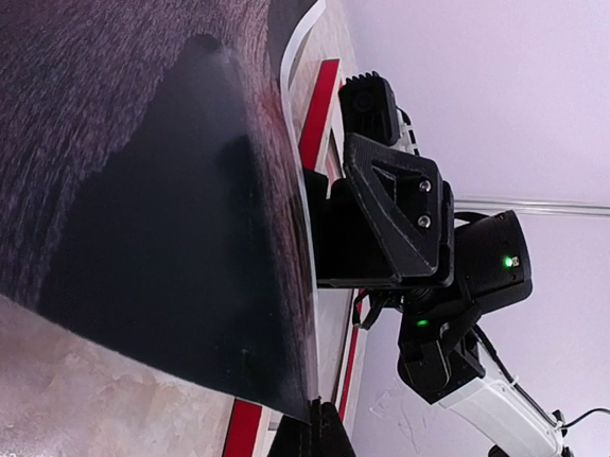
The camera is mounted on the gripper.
The z-distance from the camera to the spot at pixel column 412, row 71 is 23.8in.
The distance of the spot at pixel column 253, row 53 from the spot at pixel column 567, row 255 is about 36.7in.
Measured from the camera, the farther of the spot at pixel column 551, row 53 and the spot at pixel column 30, row 64 is the spot at pixel column 551, row 53.
